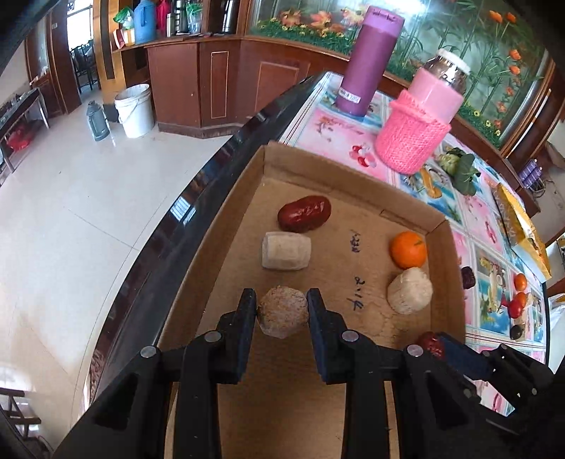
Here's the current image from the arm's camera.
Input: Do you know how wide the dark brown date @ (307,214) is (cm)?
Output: Just about 2.5 centimeters.
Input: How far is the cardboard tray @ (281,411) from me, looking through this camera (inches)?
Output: 4.2 inches from the camera.
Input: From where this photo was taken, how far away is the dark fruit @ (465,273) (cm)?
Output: Approximately 18.5 centimeters.
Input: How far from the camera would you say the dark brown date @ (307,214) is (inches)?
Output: Around 6.4 inches.
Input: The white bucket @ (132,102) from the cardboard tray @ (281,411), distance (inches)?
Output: It comes to 69.1 inches.
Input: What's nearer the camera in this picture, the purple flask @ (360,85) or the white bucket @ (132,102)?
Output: The purple flask is the nearer one.
